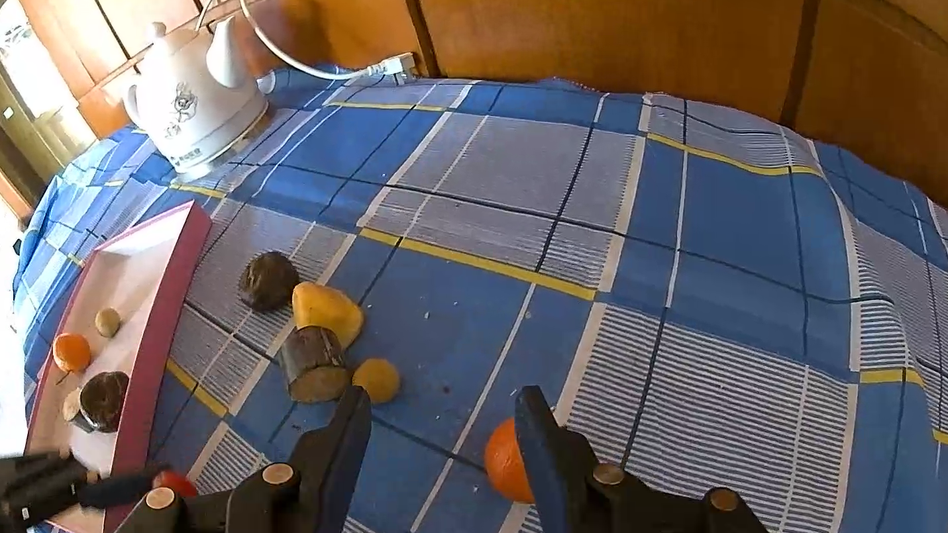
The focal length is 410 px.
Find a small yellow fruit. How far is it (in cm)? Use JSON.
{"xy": [375, 375], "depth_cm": 19.8}
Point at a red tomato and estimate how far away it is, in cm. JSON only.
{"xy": [172, 480], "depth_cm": 15.1}
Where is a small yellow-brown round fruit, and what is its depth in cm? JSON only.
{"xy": [106, 322], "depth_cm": 27.5}
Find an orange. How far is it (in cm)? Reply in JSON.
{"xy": [503, 462], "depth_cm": 15.1}
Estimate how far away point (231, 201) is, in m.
0.351
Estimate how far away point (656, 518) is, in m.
0.062
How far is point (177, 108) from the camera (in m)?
0.345
